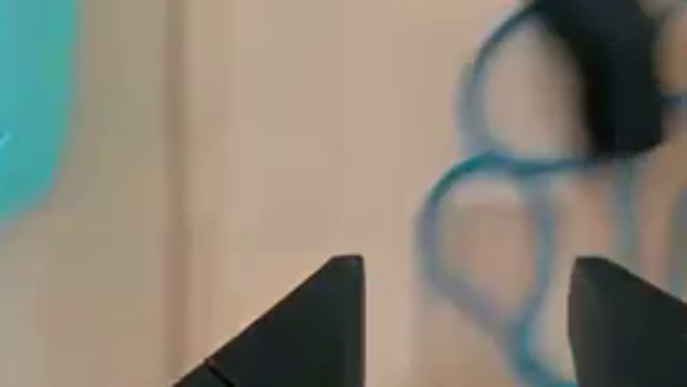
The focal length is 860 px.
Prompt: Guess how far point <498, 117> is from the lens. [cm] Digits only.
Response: 21.6

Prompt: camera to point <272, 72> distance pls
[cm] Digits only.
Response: 21.9

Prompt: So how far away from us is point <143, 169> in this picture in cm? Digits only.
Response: 21.3

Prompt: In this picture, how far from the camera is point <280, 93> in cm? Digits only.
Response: 21.8

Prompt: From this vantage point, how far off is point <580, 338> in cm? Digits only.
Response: 10.3

